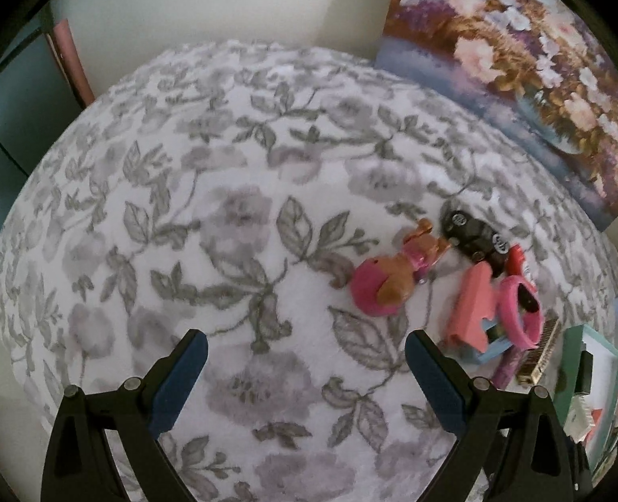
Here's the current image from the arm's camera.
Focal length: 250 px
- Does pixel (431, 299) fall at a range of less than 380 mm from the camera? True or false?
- true
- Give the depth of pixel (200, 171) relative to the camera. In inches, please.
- The camera is 7.9 in from pixel (200, 171).
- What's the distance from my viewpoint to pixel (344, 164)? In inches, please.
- Depth: 7.9 in.
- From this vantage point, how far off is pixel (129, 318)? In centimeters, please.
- Depth: 14.7 cm.
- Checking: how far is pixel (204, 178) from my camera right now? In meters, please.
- The depth is 0.197 m.
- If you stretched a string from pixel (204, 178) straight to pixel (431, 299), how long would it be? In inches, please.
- About 8.3 in apart.
